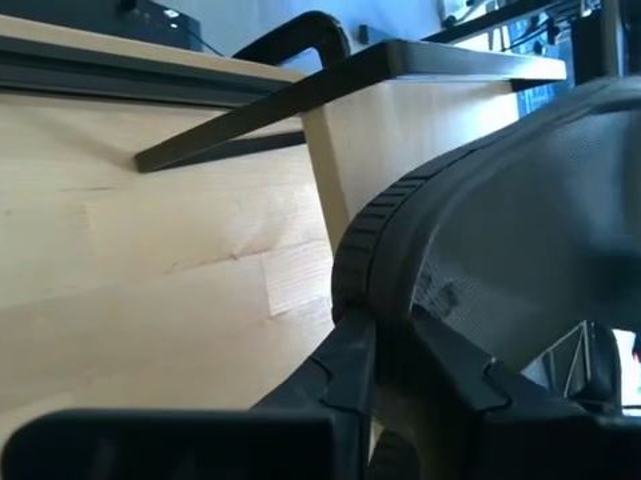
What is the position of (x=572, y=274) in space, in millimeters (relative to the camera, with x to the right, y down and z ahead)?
(110, 15, 184)

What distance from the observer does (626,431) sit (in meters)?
0.034

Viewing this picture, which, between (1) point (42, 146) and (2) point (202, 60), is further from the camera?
(2) point (202, 60)

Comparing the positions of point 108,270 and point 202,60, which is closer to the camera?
point 108,270

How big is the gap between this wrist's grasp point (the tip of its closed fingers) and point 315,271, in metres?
0.251

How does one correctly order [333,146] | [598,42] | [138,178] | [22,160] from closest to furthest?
[333,146], [22,160], [138,178], [598,42]

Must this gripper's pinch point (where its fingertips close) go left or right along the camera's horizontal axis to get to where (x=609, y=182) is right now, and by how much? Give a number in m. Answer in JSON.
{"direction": "right", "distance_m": 0.109}

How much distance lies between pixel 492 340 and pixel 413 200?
8.7cm

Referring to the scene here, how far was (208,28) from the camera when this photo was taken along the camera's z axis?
47.31 inches

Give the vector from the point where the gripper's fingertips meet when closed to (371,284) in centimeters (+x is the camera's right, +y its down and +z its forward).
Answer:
(-0.3, -1.0, -1.2)

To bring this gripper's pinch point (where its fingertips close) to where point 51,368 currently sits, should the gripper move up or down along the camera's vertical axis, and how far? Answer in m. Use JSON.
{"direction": "down", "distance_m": 0.044}

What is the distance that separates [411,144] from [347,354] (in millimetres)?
135

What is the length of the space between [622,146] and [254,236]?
8.92 inches

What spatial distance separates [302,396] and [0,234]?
0.682 feet

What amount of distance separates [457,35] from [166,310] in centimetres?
191.1

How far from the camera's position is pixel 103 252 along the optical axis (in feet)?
0.783

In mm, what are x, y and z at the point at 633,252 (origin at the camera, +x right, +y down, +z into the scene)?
(147, 6, 196)

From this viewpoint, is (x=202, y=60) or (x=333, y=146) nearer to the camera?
(x=333, y=146)

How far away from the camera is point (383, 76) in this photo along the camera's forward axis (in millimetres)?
132

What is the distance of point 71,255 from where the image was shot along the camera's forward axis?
227 millimetres

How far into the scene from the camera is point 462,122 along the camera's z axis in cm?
22.8

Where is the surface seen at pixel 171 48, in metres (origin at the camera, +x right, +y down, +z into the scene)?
(-0.088, -0.113, 0.259)

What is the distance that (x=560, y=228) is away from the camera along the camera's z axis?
0.174 meters

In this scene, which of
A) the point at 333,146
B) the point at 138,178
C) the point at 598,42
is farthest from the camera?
the point at 598,42

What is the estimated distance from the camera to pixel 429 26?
6.791ft

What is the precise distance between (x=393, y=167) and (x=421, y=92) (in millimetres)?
43

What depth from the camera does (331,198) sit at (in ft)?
0.533
